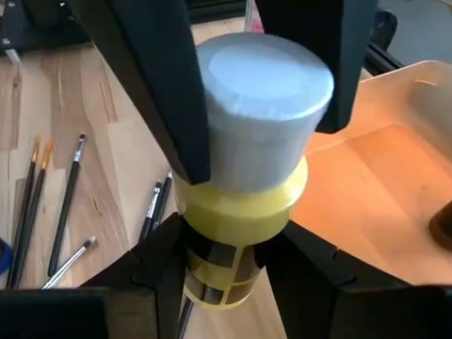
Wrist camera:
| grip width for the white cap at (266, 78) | 20 millimeters |
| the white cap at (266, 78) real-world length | 30 millimeters |
